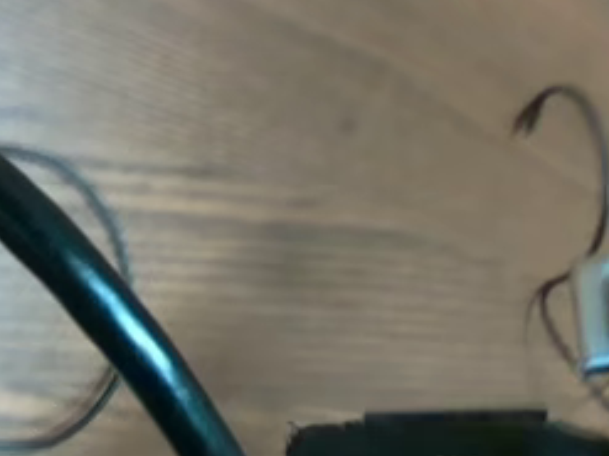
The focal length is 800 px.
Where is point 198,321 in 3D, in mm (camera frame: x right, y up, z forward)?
(-54, -48, 404)

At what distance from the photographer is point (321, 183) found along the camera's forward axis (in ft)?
1.539

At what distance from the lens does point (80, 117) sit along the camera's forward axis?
36.6 centimetres

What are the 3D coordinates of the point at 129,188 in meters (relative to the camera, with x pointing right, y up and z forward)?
(-0.083, 0.018, 0.381)

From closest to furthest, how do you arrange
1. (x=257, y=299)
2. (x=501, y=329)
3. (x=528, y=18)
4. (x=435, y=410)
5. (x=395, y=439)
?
(x=395, y=439), (x=257, y=299), (x=435, y=410), (x=501, y=329), (x=528, y=18)

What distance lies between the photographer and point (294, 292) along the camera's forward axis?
451mm

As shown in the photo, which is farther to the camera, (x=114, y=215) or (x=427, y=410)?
(x=427, y=410)

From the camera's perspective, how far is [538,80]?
637 mm

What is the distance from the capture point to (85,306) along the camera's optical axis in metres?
0.071

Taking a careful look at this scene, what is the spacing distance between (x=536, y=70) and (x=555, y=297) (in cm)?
17.8

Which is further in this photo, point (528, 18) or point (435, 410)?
point (528, 18)

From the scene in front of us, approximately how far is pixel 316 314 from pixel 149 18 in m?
0.183

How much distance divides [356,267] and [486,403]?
0.170 metres

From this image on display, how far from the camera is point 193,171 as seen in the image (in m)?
0.407

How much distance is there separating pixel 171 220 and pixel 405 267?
180 mm

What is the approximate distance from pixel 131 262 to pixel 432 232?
23.2cm

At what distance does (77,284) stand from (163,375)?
0.011 meters

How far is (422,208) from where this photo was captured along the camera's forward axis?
53.4cm

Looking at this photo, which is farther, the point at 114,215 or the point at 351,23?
the point at 351,23

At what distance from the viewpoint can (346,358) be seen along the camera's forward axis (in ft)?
1.565

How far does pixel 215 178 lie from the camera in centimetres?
41.6

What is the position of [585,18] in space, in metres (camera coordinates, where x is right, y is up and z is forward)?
(0.233, 0.172, 0.692)

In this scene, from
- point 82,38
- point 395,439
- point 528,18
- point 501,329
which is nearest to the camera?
point 395,439
